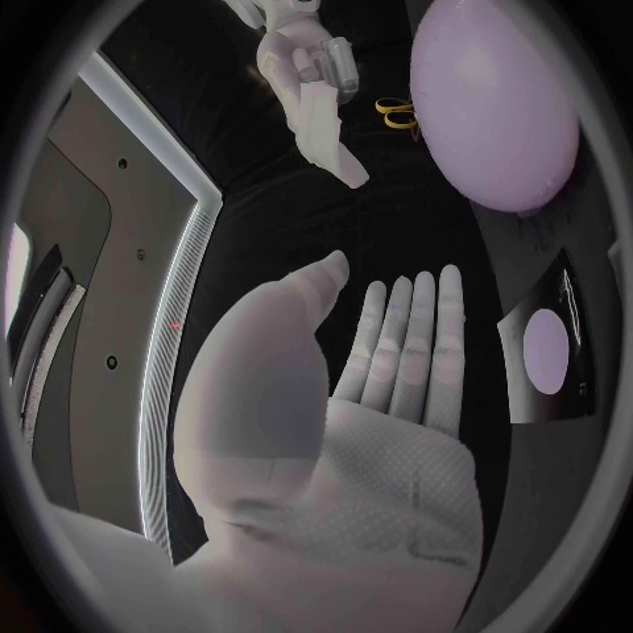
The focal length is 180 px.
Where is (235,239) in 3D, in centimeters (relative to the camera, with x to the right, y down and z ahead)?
(-53.8, -40.6, 104.3)

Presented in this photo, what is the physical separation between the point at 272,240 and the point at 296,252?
18.5cm

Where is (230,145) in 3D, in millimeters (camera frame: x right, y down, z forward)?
(-603, -939, 914)

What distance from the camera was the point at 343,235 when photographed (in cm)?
68.4

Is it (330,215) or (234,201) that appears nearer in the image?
(330,215)

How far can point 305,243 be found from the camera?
76.9cm

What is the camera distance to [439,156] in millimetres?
107

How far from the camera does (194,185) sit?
1060 millimetres

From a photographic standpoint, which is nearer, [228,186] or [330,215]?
[330,215]

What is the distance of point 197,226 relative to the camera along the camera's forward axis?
1.150m

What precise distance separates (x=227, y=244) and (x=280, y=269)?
559 millimetres

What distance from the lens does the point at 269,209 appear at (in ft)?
3.113

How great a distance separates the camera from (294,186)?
90.0 cm

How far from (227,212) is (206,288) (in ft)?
1.678

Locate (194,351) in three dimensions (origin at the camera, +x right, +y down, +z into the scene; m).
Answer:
(-0.784, 0.171, 0.964)

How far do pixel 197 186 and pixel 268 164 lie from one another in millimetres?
629

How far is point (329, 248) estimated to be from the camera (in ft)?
2.314

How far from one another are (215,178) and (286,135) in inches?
29.67

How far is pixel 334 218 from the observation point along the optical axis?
72.5 centimetres

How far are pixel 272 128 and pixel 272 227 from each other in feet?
1.680
